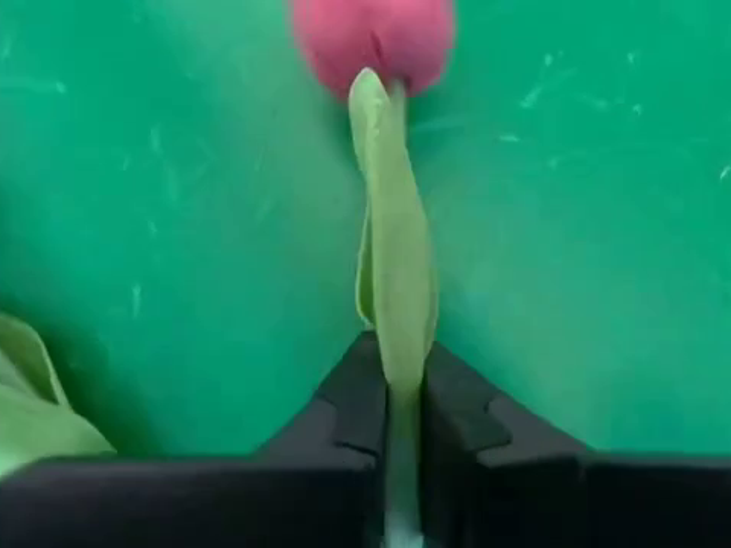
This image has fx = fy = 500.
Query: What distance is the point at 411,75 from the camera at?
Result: Approximately 10.5 cm.
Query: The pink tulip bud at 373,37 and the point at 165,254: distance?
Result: Approximately 6.9 cm.
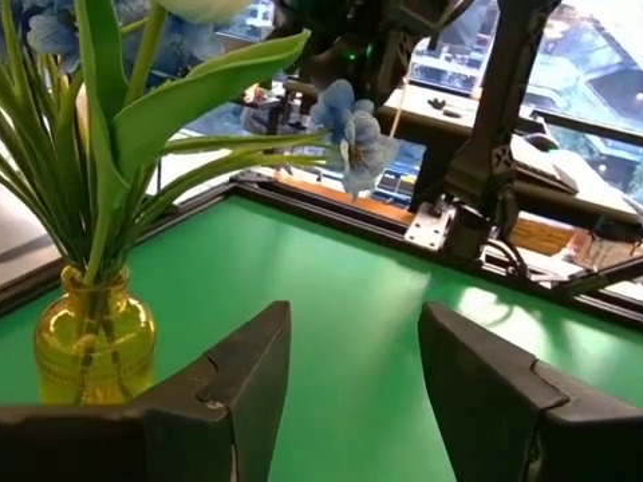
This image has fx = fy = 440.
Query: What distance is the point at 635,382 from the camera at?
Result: Approximately 47.3 cm.
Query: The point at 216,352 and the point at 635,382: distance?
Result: Approximately 55.6 cm.
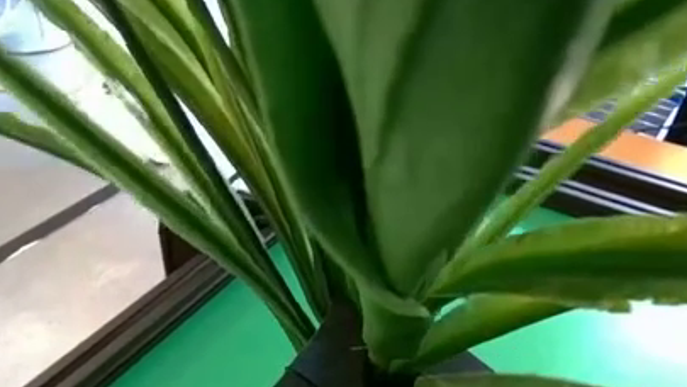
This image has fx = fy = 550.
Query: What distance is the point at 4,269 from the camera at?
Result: Approximately 138.6 cm.
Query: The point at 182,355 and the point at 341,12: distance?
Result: Approximately 20.8 cm.
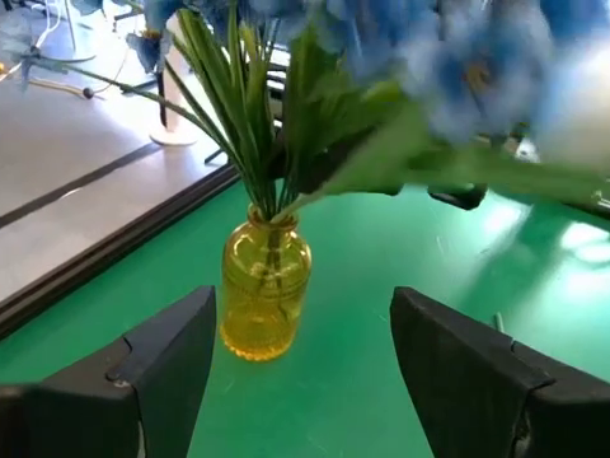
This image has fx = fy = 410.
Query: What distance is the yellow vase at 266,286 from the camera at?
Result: Approximately 27.5 cm.
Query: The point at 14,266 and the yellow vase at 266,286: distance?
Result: Approximately 139.9 cm.
